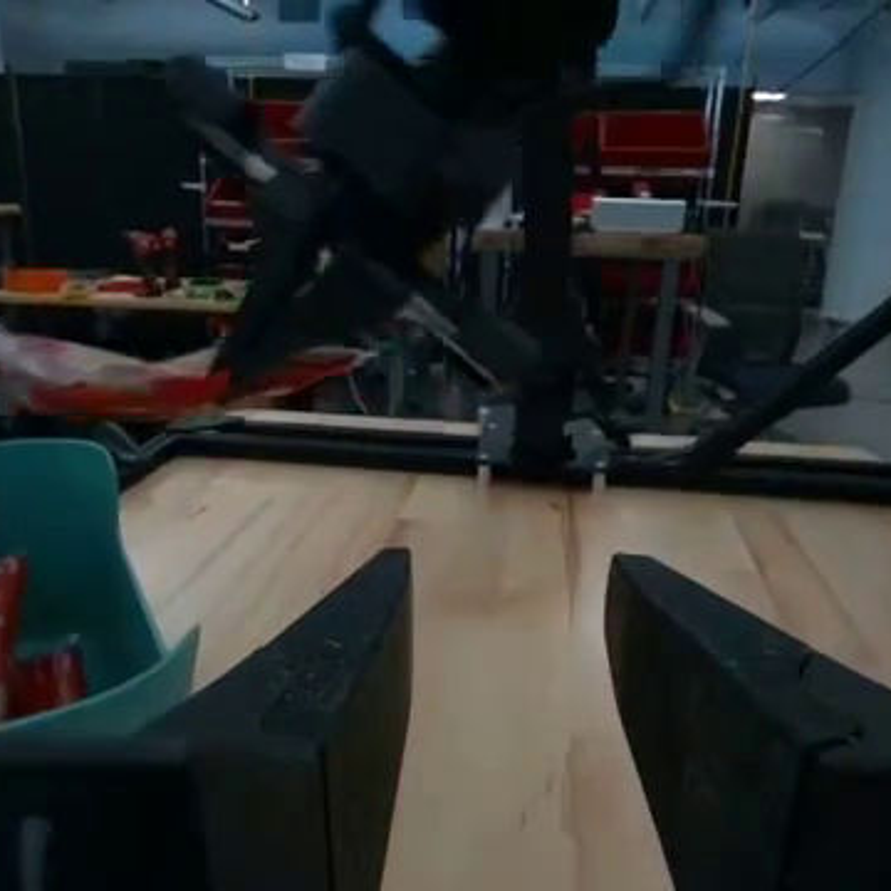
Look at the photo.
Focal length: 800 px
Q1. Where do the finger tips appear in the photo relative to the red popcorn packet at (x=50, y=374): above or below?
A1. below

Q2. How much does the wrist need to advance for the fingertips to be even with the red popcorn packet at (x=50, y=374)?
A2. approx. 0.188 m

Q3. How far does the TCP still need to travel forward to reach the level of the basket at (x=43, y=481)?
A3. approx. 0.311 m

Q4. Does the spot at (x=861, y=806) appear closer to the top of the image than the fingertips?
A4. no

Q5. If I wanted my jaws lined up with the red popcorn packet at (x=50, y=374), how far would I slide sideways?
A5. 0.157 m left

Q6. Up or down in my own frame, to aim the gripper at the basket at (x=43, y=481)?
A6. down

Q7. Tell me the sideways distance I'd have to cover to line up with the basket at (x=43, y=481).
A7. 0.236 m left

